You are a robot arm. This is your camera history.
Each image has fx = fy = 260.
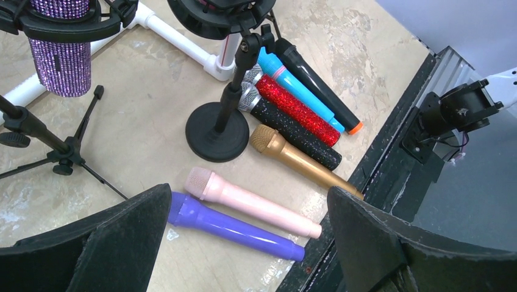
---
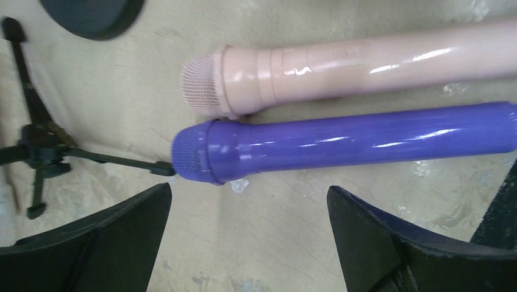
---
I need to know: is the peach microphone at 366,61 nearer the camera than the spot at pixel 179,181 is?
yep
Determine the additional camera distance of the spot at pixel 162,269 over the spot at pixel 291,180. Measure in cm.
roughly 6.7 centimeters
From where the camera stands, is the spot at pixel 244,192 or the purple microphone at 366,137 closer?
the purple microphone at 366,137
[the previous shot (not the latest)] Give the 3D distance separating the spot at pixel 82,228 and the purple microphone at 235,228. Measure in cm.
roughly 32.1 centimeters
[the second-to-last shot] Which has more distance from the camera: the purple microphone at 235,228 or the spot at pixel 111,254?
the purple microphone at 235,228
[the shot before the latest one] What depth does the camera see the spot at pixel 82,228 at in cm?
roughly 8.2 centimeters
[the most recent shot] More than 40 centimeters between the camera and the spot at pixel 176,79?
nope
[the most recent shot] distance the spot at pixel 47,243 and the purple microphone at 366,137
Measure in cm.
roughly 15.3 centimeters
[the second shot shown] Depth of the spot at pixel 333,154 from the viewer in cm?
roughly 16.6 centimeters
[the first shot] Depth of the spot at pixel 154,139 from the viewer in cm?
roughly 43.0 centimeters
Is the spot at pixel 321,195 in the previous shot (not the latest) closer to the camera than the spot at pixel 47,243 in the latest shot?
nope
